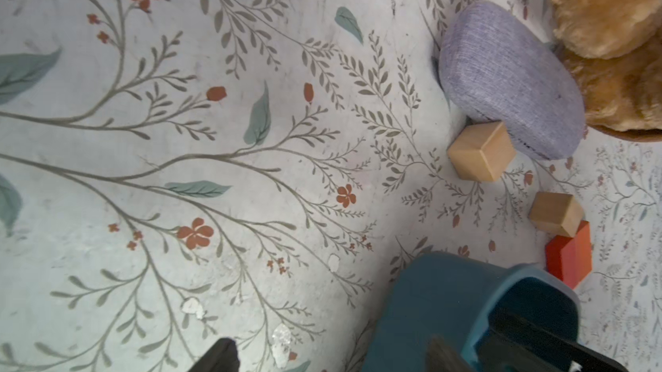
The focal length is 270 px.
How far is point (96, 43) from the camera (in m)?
0.115
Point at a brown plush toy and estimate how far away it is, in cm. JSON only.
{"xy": [645, 30], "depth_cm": 17.1}
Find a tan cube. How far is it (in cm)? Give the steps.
Position in the image: (481, 152)
Opposite edges: (470, 125), (493, 180)
Size in the image = sqrt((493 - 470)^2 + (180 - 125)^2) = 60 px
Actual size: about 4.3 cm
Distance from the camera = focal length * actual size / size in the image = 270 * 4.3 / 60 = 19.4 cm
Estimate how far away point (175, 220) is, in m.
0.135
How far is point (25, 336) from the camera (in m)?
0.117
